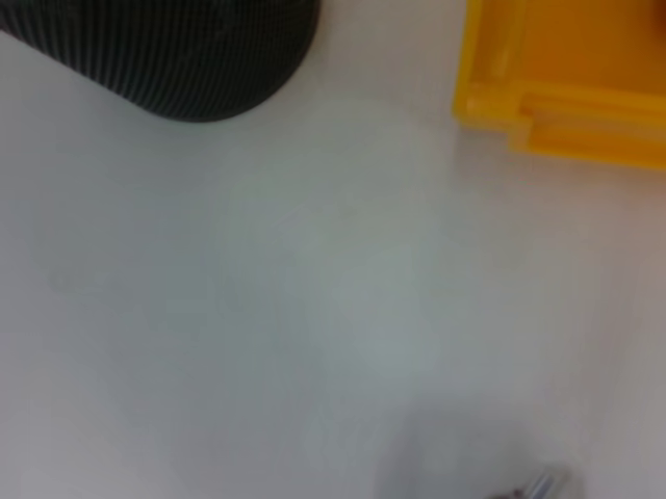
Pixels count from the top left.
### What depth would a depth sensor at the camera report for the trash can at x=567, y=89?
About 13.5 cm from the camera.

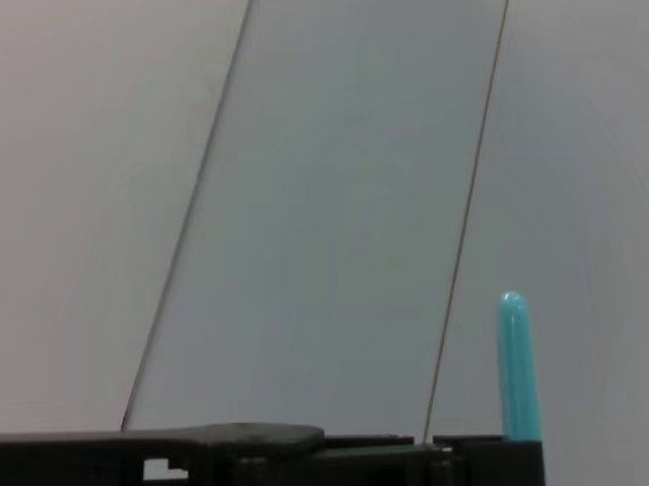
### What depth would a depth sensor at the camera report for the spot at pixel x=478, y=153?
About 57.1 cm from the camera.

